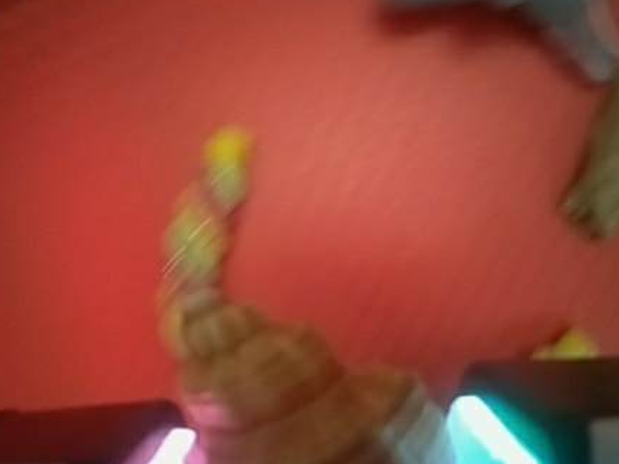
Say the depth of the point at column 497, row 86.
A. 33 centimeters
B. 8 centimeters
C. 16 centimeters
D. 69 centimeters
C.
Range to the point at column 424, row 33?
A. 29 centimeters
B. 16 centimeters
B.
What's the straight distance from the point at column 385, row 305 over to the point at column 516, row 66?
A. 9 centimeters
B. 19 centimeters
A.
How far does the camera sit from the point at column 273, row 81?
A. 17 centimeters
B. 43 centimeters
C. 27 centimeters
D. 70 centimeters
A.
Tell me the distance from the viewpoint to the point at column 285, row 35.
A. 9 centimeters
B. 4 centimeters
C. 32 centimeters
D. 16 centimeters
D.
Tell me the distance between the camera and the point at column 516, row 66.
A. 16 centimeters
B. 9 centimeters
A.
